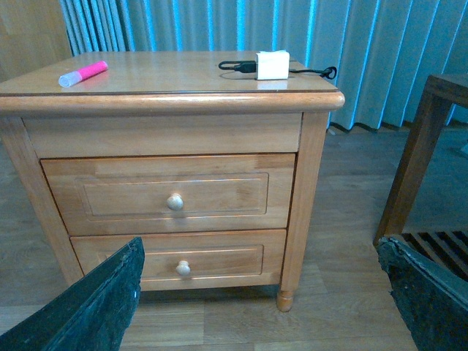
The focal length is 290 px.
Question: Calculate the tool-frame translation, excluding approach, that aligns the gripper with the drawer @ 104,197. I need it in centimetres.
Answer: In the gripper frame, pointing the fingers straight at the drawer @ 104,197 calls for a shift of 21.2cm to the left and 18.1cm down.

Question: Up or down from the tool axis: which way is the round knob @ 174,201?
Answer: To aim directly at the round knob @ 174,201, the end effector must shift, in its own frame, down.

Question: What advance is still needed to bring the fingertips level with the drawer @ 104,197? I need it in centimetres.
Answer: The drawer @ 104,197 lies ahead of the gripper tips, along the gripper axis, by 30.1cm.

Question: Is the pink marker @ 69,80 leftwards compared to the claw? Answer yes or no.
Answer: yes

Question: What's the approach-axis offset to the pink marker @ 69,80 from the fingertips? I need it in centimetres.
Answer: Ignoring sideways offset, the pink marker @ 69,80 is ahead of the fingertips along the gripper's pointing direction by 32.2cm.

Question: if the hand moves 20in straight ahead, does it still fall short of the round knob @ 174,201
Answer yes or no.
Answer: no

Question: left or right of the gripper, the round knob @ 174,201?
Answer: Measured against the claw, the round knob @ 174,201 lies left.

